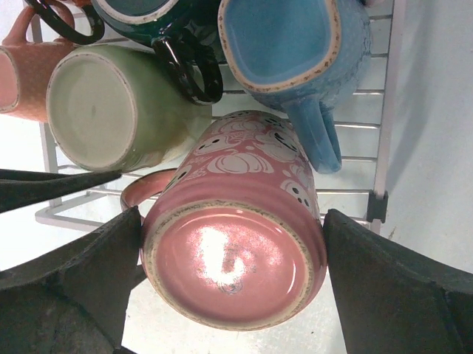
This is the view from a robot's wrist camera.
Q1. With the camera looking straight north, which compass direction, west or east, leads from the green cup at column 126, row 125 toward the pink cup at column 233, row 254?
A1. east

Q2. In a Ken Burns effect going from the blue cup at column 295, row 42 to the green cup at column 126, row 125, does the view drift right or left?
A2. left

